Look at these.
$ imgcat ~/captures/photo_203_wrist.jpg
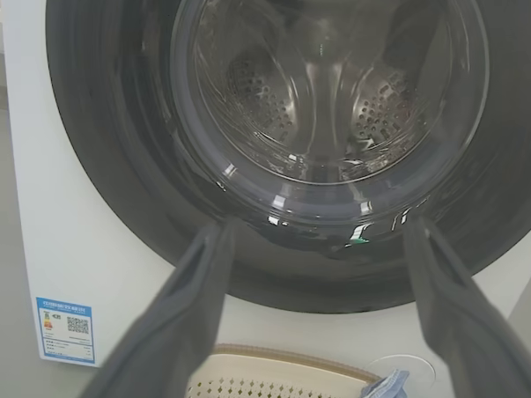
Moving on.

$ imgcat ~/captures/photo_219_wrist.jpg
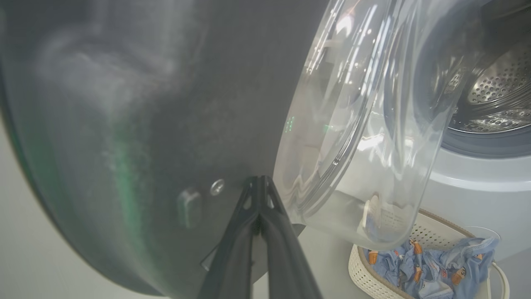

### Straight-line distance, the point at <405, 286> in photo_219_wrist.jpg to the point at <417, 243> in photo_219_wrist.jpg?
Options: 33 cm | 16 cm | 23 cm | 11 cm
11 cm

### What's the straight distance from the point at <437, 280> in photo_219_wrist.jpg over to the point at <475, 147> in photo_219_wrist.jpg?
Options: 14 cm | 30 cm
30 cm

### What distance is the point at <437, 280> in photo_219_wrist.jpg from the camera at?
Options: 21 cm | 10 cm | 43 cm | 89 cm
43 cm

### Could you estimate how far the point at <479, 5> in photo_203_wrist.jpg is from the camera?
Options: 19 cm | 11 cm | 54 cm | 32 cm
32 cm

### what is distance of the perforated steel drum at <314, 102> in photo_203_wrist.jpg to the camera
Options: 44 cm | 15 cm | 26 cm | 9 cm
44 cm

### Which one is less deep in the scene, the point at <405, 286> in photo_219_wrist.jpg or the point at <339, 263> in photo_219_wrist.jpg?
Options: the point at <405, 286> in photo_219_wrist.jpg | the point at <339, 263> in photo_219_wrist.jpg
the point at <405, 286> in photo_219_wrist.jpg

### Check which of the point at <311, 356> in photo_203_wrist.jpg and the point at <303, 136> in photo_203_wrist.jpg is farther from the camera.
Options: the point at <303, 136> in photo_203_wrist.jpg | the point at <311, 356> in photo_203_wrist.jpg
the point at <311, 356> in photo_203_wrist.jpg

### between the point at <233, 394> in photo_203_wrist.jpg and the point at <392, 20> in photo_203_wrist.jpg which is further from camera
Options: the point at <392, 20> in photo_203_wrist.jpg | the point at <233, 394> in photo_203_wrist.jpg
the point at <233, 394> in photo_203_wrist.jpg

